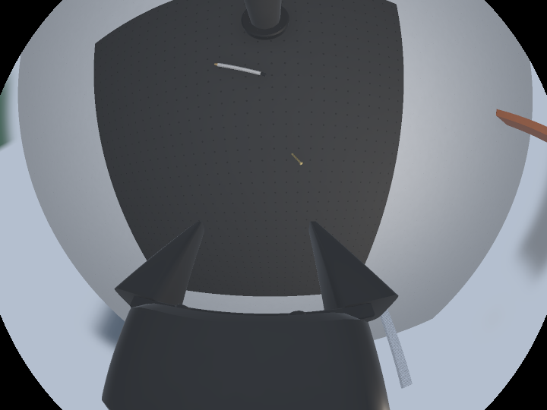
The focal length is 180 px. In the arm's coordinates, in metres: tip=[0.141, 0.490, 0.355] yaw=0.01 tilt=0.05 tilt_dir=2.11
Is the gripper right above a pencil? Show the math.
Pencil: pixel (241, 69)
Where the gripper would land: (269, 142)
Offset right in the picture ≈ -0.051 m
Offset up in the picture ≈ 0.153 m
Picture right, in the arm's axes = (cos(yaw), sin(yaw)) = (cos(0.01), sin(0.01)) = (1.000, 0.010)
Picture up, in the arm's axes = (-sin(yaw), cos(yaw)) = (-0.010, 1.000)
Move = offset right × picture right + offset up × picture up = -0.051 × (1.000, 0.010) + 0.153 × (-0.010, 1.000) = (-0.053, 0.152) m
Target = tip + move = (0.141, 0.490) + (-0.053, 0.152) = (0.088, 0.642) m
Distance to move = √((-0.053)² + 0.152²) = 0.161 m
Lined up (within 0.02 m)? 0.161 ≥ 0.02, so no
